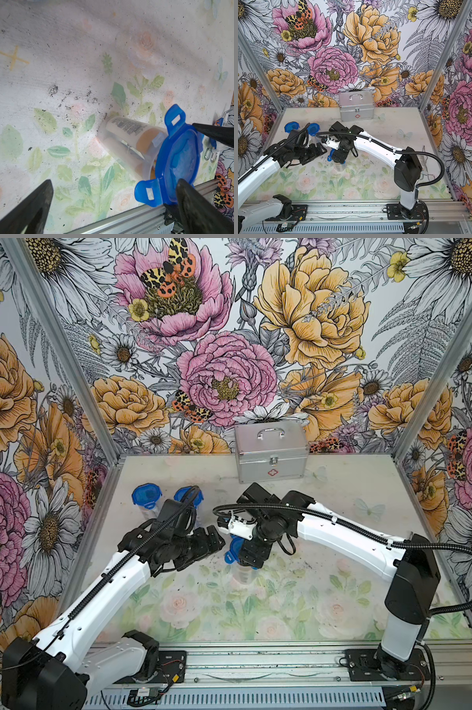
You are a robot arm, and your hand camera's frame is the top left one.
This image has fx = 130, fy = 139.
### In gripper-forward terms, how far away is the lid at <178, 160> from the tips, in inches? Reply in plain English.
To be level with the lid at <178, 160>, the gripper must still advance 1.8 inches.

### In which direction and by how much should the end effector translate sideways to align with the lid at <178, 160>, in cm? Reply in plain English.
Measured sideways from the fingers, the position of the lid at <178, 160> is 6.9 centimetres right.

